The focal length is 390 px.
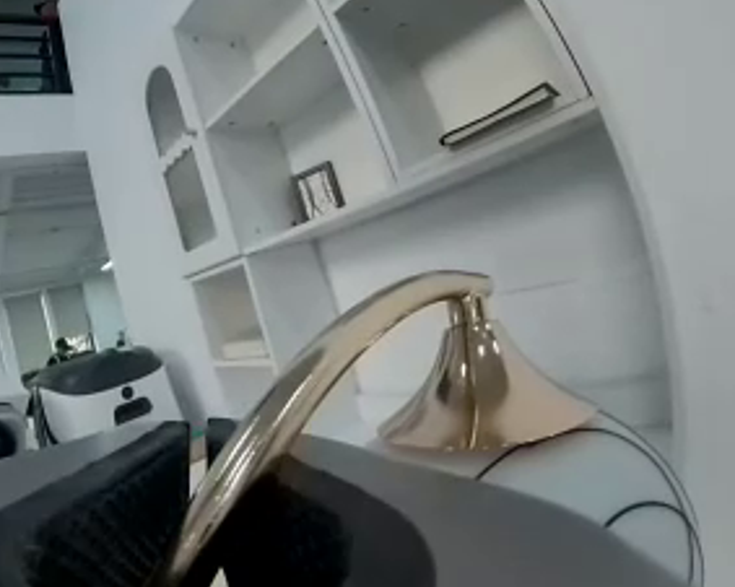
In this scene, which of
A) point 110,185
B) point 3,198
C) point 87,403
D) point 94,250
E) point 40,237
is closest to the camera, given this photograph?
point 87,403

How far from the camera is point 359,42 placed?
616 millimetres

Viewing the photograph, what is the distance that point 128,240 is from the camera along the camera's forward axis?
5.763 ft

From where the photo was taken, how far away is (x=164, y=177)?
96.4cm

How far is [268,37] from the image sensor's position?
948 millimetres

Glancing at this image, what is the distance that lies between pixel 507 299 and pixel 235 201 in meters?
0.619

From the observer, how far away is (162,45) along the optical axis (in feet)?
2.705

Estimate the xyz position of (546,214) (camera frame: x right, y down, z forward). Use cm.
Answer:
(33.2, -13.3, 74.1)

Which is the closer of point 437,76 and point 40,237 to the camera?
point 437,76

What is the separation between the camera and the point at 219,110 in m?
0.786

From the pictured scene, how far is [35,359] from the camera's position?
3318mm

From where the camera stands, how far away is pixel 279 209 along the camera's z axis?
960 millimetres

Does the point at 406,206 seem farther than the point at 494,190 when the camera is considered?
Yes

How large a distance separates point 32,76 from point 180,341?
244.0 centimetres

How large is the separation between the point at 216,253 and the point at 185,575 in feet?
2.917

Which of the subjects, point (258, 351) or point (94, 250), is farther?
point (94, 250)

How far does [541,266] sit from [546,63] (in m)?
0.357

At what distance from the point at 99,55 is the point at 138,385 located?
6.039ft

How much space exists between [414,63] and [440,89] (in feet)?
0.255

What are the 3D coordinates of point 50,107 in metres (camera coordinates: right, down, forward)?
(-1.962, -1.194, 1.756)

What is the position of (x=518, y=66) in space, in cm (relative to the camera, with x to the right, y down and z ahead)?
(30.2, -39.3, 68.1)

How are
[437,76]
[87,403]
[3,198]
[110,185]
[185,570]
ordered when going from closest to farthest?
[185,570], [437,76], [87,403], [110,185], [3,198]

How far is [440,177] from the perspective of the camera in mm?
601
